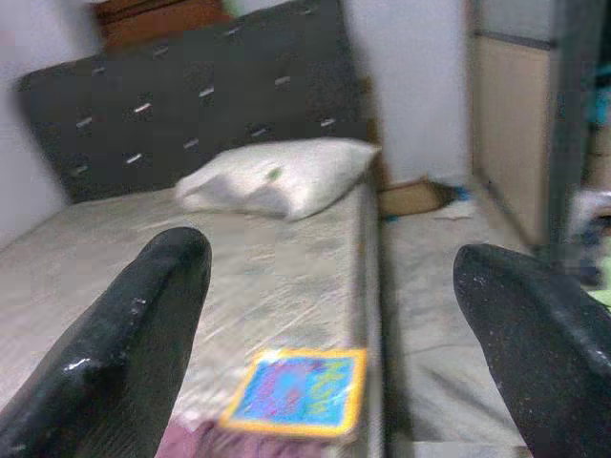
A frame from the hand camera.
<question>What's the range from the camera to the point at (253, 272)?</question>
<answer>90.2 cm</answer>
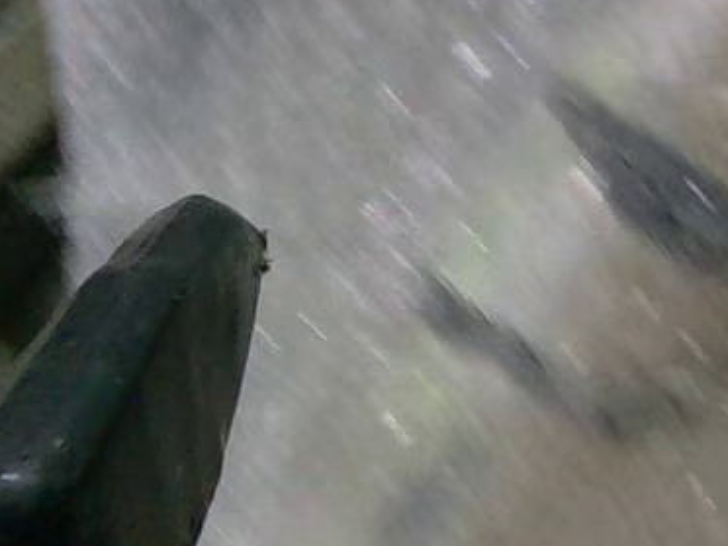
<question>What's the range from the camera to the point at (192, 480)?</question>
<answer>8.2 cm</answer>
